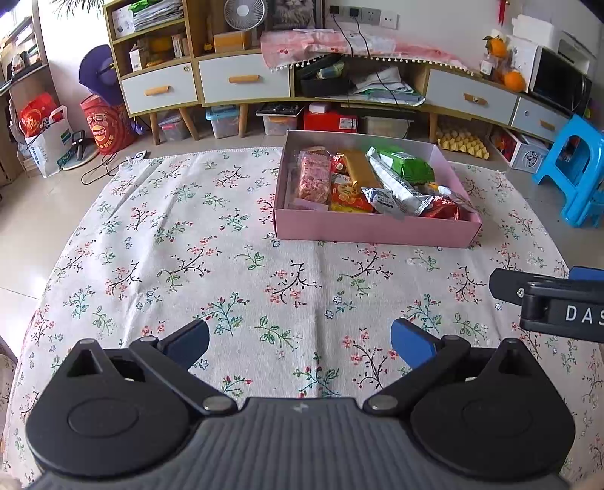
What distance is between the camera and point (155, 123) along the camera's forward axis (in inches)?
42.62

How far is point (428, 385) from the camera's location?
62 mm

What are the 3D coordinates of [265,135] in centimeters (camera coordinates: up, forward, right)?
(53.2, 115.4, -14.6)

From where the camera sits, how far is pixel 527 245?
12.41 inches

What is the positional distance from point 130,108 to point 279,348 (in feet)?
4.226

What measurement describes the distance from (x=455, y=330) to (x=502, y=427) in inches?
9.34

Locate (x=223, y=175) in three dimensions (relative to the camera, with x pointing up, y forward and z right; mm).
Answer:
(123, 405, -115)

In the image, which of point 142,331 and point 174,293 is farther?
point 174,293

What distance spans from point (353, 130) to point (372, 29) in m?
0.519

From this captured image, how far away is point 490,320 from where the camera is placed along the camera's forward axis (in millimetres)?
246

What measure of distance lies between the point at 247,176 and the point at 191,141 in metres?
0.962

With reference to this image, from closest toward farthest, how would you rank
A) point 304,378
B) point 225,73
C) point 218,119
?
point 304,378
point 225,73
point 218,119

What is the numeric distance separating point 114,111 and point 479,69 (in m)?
1.714

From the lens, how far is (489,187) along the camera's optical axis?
0.402 m

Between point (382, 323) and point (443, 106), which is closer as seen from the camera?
point (382, 323)

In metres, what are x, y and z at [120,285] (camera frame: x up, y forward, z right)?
(-0.034, 0.276, -0.206)

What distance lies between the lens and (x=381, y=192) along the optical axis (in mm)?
295

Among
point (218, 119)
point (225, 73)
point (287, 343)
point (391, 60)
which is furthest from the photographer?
point (218, 119)

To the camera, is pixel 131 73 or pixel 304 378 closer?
pixel 304 378

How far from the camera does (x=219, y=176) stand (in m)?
0.404

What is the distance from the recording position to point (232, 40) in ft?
2.616

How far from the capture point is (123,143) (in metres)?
1.162

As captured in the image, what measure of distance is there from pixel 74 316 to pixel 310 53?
1041 millimetres
